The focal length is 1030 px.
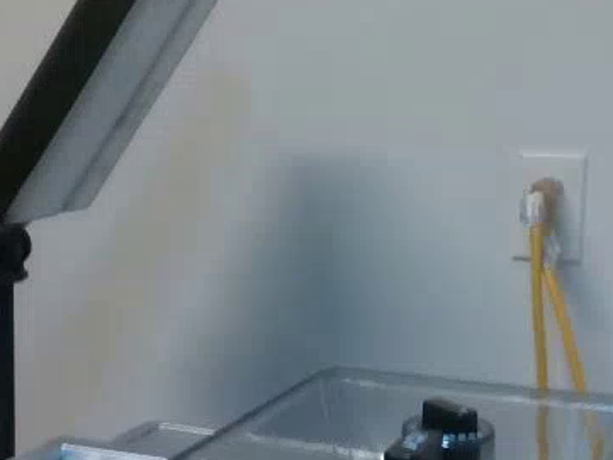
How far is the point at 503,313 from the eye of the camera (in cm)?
119.2

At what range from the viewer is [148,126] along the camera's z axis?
134.4 centimetres

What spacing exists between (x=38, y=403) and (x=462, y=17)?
0.791 meters

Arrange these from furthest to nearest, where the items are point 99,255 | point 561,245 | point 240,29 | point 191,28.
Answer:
point 99,255
point 240,29
point 561,245
point 191,28

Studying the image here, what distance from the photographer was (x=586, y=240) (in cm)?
115.3

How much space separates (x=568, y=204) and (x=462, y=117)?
153 millimetres

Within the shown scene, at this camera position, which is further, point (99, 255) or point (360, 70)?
point (99, 255)

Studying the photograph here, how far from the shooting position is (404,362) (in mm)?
1248

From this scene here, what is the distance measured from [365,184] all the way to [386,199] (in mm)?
31

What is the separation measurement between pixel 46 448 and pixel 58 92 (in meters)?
0.486

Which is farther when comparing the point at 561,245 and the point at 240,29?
the point at 240,29

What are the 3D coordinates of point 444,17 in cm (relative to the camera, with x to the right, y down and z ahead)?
(15.3, -23.6, 117.6)

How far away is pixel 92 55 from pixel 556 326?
588 millimetres

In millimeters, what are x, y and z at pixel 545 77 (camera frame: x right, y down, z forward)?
(261, -166, 1146)

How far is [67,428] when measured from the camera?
4.772ft

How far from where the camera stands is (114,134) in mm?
1055

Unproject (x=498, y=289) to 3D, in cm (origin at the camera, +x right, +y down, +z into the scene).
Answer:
(22.1, 6.9, 119.2)

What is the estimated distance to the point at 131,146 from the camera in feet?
4.473

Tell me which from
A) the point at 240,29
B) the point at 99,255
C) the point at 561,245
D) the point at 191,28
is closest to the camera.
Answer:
the point at 191,28

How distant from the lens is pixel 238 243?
131.7cm

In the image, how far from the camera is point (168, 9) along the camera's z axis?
962 millimetres

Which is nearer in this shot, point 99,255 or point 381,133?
point 381,133

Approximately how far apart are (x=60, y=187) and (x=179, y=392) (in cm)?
44.3
